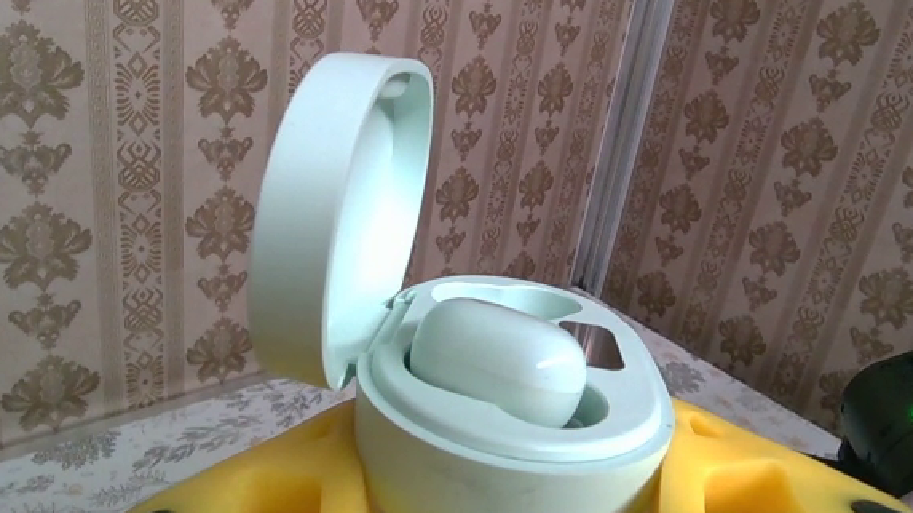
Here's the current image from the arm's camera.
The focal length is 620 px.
Question: What length does the seated earbud have?
Answer: Roughly 0.8 inches

Question: Any idea how wide the seated earbud is?
Answer: Roughly 0.4 inches

